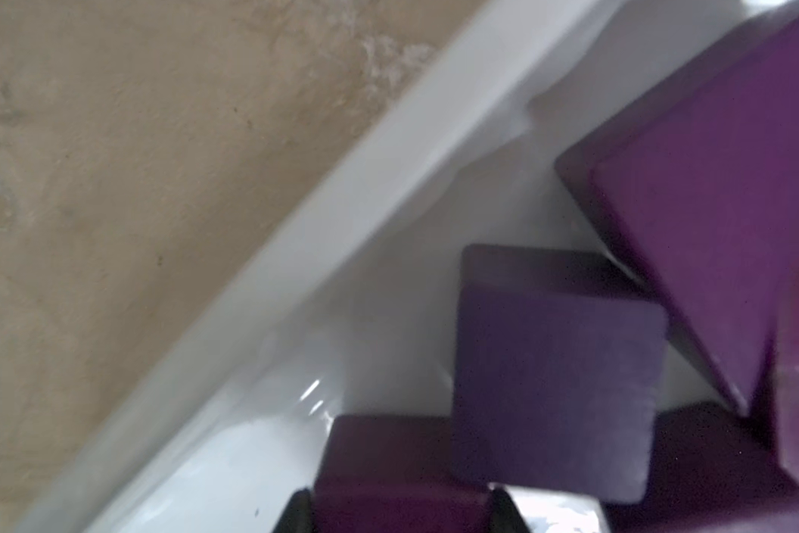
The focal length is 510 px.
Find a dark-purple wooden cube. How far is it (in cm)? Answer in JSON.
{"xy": [559, 326], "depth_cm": 7.2}
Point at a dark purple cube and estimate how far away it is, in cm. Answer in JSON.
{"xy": [398, 518], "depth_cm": 8.1}
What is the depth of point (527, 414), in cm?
7.5
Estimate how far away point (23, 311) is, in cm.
12.3
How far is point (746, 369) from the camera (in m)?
0.07
